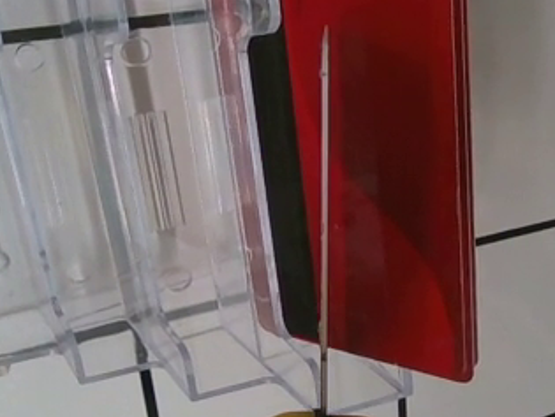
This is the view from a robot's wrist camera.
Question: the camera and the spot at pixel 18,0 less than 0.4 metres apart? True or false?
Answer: true

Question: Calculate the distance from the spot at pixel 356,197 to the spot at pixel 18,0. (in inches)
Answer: 4.7 inches

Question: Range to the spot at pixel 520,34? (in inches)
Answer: 10.1 inches

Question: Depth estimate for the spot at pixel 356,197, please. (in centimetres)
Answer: 14.4 centimetres

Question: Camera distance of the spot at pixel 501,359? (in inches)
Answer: 11.9 inches

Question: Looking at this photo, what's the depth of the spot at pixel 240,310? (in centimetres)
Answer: 25.4 centimetres

